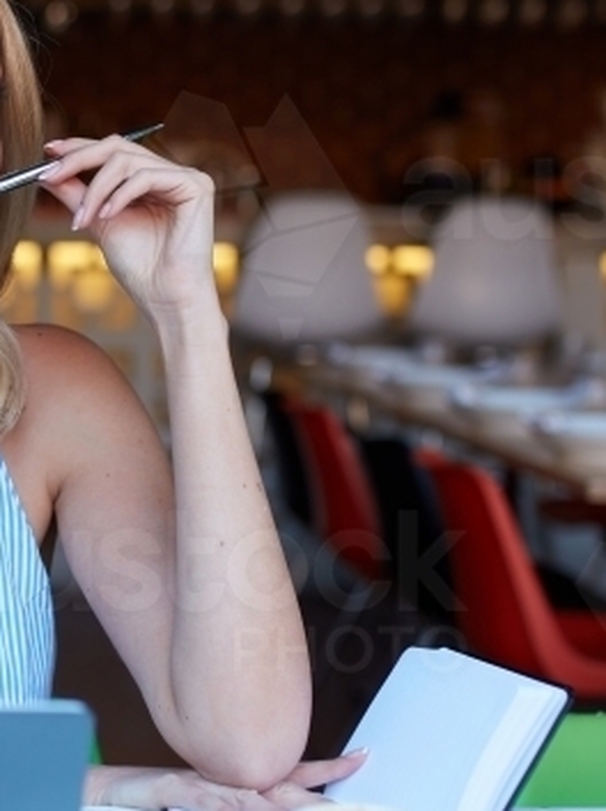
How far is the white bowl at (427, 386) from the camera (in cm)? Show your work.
Opposite edges: (389, 364), (470, 380)
Actual size ≈ 18.4 cm
Size in the image = √((470 − 389)² + (380 − 364)²) = 83 px
Focal length ≈ 2100 px
Distance = focal length × actual size ÷ size in the image = 2100 × 18.4 ÷ 83 = 465.5 cm
